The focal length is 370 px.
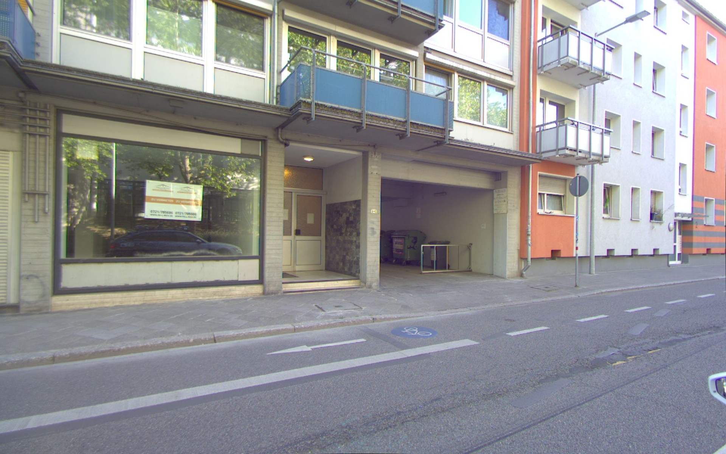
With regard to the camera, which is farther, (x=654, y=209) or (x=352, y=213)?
(x=654, y=209)

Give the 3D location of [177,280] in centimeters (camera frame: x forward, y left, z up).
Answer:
(735, 371, -95)

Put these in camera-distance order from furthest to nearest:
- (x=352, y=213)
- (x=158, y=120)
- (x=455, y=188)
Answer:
1. (x=455, y=188)
2. (x=352, y=213)
3. (x=158, y=120)

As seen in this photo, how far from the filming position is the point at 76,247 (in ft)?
35.0

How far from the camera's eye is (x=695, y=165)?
19143 millimetres

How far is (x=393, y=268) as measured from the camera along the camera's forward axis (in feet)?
42.6

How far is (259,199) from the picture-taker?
824 cm

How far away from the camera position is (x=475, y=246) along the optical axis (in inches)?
526

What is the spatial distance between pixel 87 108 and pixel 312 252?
21.1 ft

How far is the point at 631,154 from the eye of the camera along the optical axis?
51.9 ft

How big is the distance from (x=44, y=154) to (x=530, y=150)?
12.6m

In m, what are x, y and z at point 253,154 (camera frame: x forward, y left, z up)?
(8.19, 2.46, 1.60)

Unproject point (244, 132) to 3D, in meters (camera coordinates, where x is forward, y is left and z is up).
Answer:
(7.98, 2.60, 1.99)

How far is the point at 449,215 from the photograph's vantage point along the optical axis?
14532 mm

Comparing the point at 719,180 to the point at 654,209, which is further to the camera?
the point at 719,180

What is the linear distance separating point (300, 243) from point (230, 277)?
350 centimetres

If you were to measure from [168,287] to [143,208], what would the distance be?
153 cm

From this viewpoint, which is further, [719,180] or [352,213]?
[719,180]

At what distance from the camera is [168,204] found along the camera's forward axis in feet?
24.1

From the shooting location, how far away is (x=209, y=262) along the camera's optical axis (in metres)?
7.70

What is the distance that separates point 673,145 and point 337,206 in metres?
17.3

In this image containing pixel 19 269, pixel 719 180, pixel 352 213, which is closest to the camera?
pixel 19 269

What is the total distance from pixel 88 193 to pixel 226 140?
5953 millimetres
